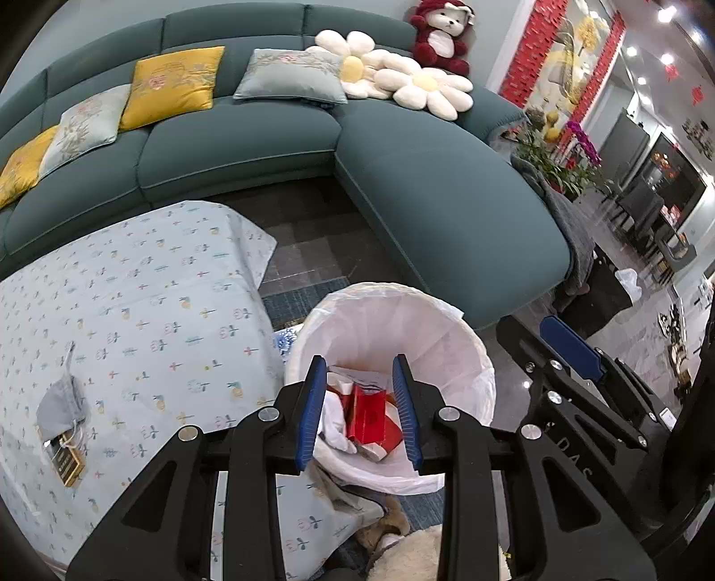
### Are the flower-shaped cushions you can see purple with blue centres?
No, white with yellow centres.

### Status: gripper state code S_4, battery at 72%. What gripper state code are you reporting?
My gripper state code is S_4.

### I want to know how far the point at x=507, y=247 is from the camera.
594 mm.

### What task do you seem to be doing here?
I seem to be putting rubbish into a bin or taking something out of it.

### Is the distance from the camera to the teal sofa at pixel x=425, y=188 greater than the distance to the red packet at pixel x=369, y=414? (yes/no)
Yes.

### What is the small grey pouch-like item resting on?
The table with the patterned cloth.

